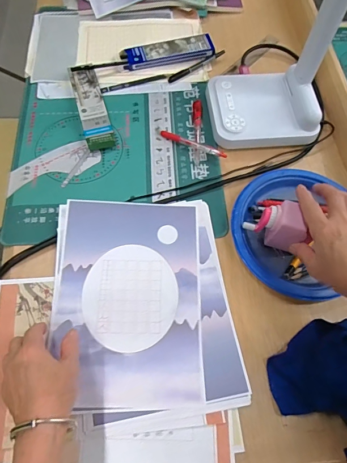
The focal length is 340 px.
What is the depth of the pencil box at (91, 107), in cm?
62.6
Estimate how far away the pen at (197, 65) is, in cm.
68.5
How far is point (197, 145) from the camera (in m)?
0.590
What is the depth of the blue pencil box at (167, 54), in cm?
68.8
